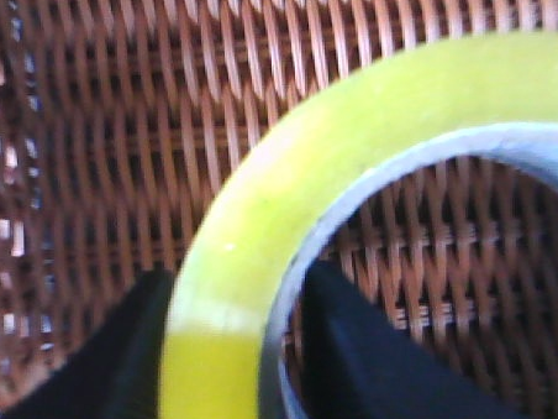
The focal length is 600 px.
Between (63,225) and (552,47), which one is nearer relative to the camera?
(552,47)

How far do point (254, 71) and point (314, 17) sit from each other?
0.020 meters

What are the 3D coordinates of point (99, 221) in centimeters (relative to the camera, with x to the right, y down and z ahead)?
(-4.7, 0.3, 15.8)

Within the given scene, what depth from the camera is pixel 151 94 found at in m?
0.157

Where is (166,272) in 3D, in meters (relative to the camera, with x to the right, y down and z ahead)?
(-0.020, 0.011, 0.106)

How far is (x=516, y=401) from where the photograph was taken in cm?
15.1

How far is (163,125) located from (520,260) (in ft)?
0.309

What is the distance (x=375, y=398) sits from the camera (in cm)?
7.1

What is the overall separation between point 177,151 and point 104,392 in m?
0.093

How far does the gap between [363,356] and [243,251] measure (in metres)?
0.025

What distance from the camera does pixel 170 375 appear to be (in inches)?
3.70

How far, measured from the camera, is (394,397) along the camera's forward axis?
0.232 feet

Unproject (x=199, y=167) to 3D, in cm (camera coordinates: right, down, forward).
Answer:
(-2.1, -1.1, 15.8)

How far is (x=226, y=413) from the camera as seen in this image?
94mm

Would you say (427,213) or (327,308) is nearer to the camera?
(327,308)

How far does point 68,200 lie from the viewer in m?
0.159

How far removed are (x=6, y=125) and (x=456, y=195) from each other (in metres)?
0.117

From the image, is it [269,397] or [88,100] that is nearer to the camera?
[269,397]

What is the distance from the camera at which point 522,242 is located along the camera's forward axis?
151 millimetres

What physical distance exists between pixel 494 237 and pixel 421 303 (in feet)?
0.077

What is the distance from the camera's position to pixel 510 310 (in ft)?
0.495
